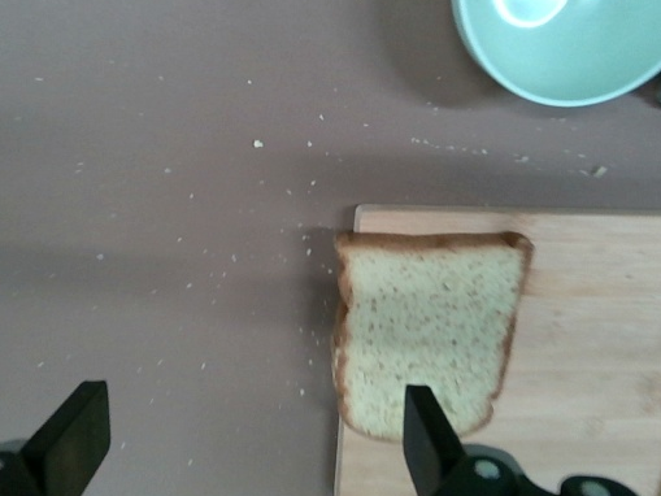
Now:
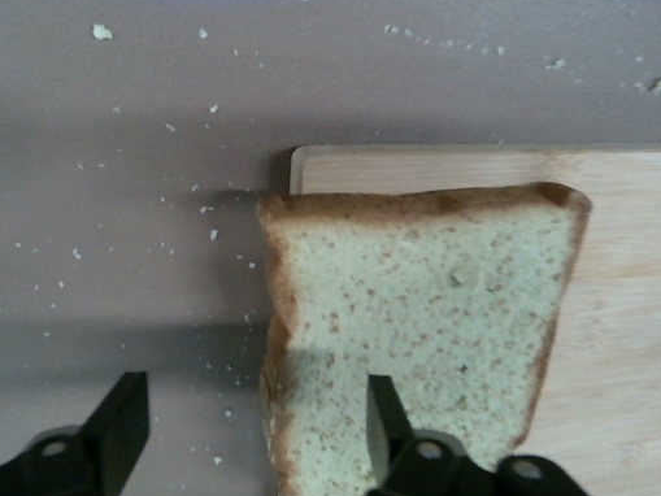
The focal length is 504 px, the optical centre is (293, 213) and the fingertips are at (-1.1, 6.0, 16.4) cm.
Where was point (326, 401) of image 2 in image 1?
[368, 351]
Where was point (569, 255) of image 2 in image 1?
[521, 277]
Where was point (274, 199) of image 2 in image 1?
[343, 235]
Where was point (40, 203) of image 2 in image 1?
[218, 229]
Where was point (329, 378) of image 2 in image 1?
[370, 338]
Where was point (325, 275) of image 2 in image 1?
[369, 278]
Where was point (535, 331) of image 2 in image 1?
[501, 323]
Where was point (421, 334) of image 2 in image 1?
[425, 317]
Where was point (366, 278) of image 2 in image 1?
[392, 281]
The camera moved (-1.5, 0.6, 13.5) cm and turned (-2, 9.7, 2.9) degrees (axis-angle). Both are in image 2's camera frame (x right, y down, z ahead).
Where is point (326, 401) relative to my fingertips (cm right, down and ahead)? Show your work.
Same point in image 1: (368, 351)
Lens distortion: small
Without the rotation = (368, 351) rotated by (2, -9.7, -2.9) degrees = (288, 329)
Shift in y = 329 - 401 = -72 px
Pixels from centre = 329 - 213 = 116 px
Depth = (focal length · move down - pixels from centre · move ahead) / shift = (504 · 0.6 - 116 · 13.5) / (-72) = (302.4 - 1566) / (-72) = -1263.6 / (-72) = 17.5 cm
Right of the camera = (x - centre x) · depth / focal length = (326 - 293) · 17.5 / 504 = 1.1 cm
Down from the camera = (y - centre y) · depth / focal length = (401 - 213) · 17.5 / 504 = 6.5 cm
Offset = (right, down, depth) - fingertips = (1.1, 6.5, 17.5) - (-1.1, 6.0, 16.4) = (2.2, 0.5, 1.1) cm
Would the fingertips close on that exact spot? maybe
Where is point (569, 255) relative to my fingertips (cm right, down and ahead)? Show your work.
Same point in image 1: (521, 277)
Lens distortion: small
Without the rotation = (521, 277) rotated by (2, -9.7, -2.9) degrees = (426, 247)
Shift in x = 426 - 569 = -143 px
Pixels from centre = 426 - 293 = 133 px
Depth = (focal length · move right - pixels from centre · move ahead) / shift = (504 · (-1.5) - 133 · 13.5) / (-143) = (-756 - 1795.5) / (-143) = -2551.5 / (-143) = 17.8 cm
Right of the camera = (x - centre x) · depth / focal length = (569 - 293) · 17.8 / 504 = 9.7 cm
Down from the camera = (y - centre y) · depth / focal length = (255 - 213) · 17.8 / 504 = 1.5 cm
Offset = (right, down, depth) - fingertips = (9.7, 1.5, 17.8) - (-1.1, 6.0, 16.4) = (10.8, -4.5, 1.4) cm
Would the fingertips close on that exact spot? no
